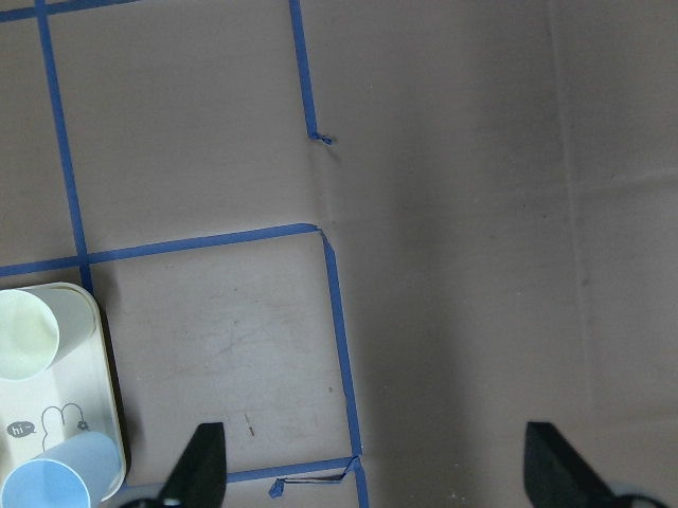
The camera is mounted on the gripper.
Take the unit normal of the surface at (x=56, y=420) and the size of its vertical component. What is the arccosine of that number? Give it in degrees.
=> 1
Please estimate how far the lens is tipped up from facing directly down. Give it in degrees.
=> 4
